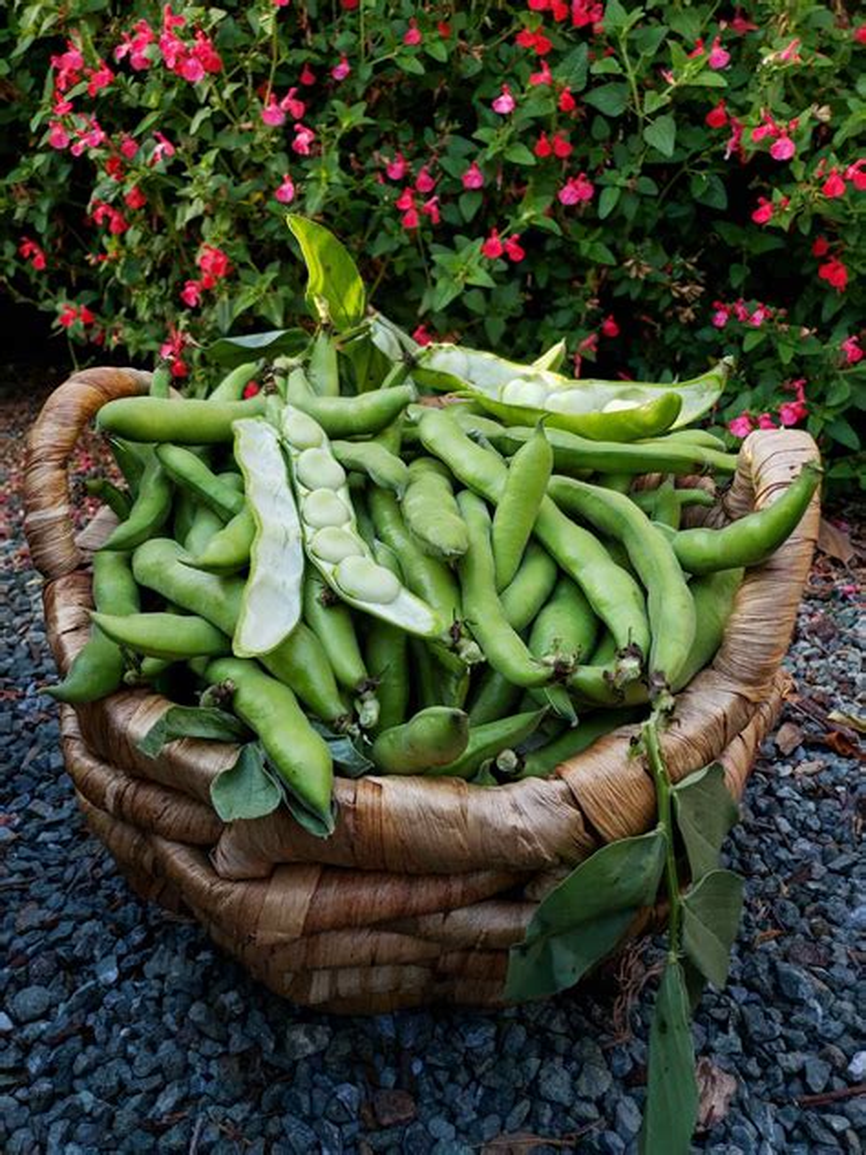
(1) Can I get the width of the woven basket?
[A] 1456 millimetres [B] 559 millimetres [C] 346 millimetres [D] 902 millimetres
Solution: [C]
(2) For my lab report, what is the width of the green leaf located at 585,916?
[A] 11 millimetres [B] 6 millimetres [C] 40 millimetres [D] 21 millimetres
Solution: [C]
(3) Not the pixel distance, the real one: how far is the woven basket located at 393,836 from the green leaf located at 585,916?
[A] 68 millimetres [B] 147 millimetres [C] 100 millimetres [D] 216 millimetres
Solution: [C]
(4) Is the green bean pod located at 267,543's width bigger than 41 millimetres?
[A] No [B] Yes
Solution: [A]
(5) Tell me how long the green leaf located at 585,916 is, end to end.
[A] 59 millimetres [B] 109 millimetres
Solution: [B]
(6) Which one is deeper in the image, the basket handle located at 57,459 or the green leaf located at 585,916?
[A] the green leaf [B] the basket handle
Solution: [B]
